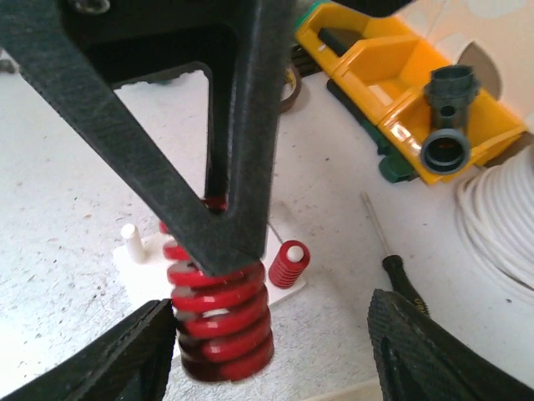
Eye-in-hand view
the depth at the bare white peg at (128, 236)?
A) 26.7 cm
B) 14.4 cm
A
gripper aperture needed for the small red spring at (288, 263), in cm?
2.7 cm
how far apart the small red spring at (288, 263) and the bare white peg at (128, 236)
A) 8.5 cm
B) 13.8 cm
B
